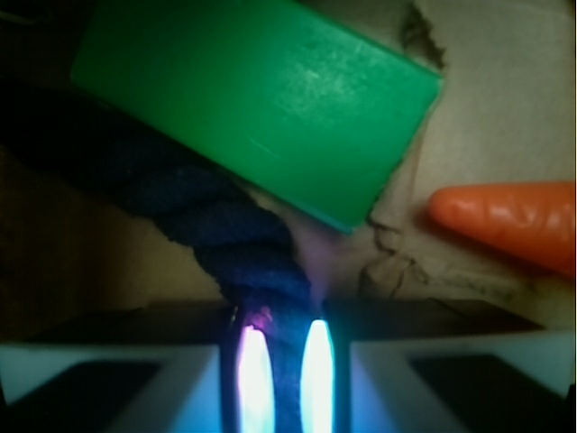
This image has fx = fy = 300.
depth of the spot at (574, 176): 6.3 centimeters
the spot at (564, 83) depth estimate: 6.1 centimeters
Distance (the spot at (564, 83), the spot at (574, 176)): 2.2 centimeters
